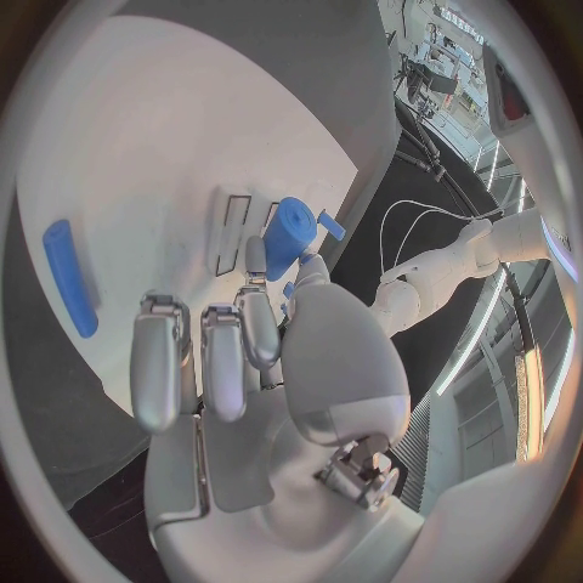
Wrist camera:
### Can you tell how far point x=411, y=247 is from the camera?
0.540 m or so.

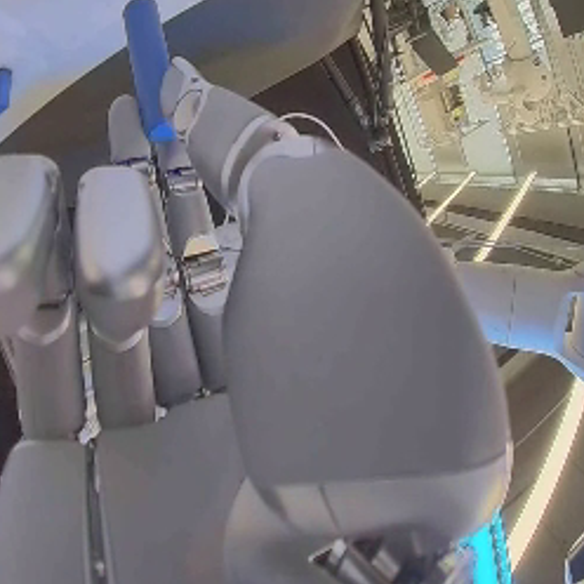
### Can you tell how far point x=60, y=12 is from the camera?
0.111 m or so.

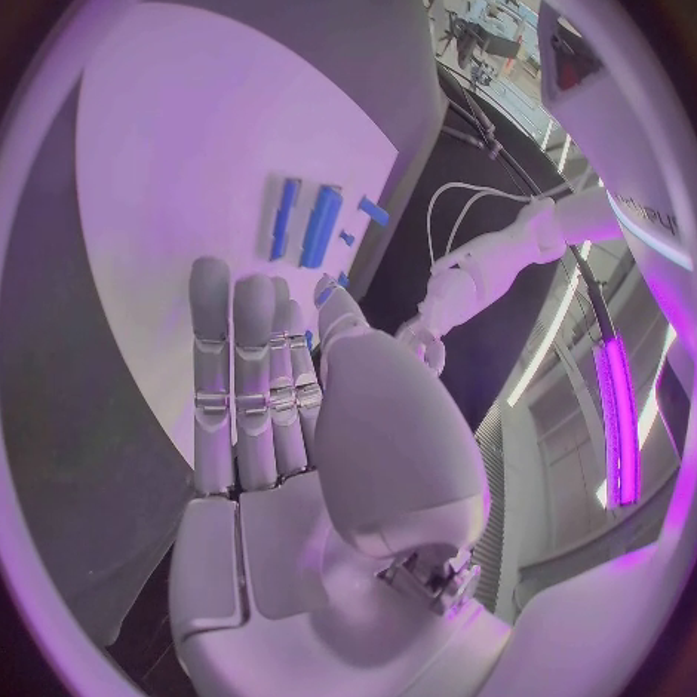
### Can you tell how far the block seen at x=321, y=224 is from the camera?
0.158 m or so.

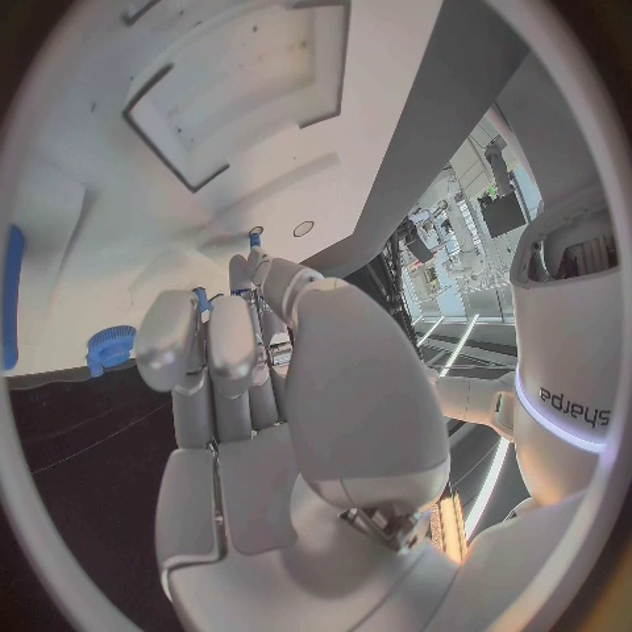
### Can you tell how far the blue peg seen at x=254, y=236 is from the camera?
0.127 m or so.

